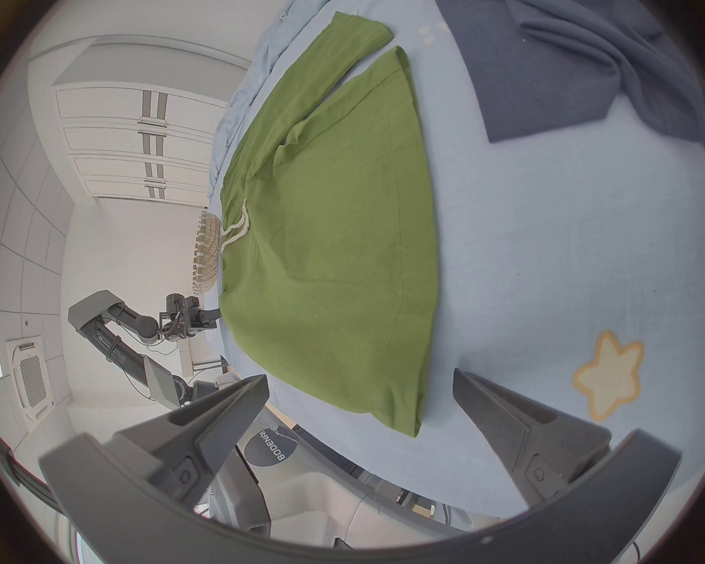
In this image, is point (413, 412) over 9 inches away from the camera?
No.
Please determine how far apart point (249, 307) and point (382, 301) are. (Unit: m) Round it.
0.21 metres.
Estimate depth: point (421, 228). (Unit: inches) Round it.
4 inches.
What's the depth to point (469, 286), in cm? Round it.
9 centimetres.
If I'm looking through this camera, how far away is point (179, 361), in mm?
2365 millimetres.
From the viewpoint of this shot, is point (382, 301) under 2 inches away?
No.
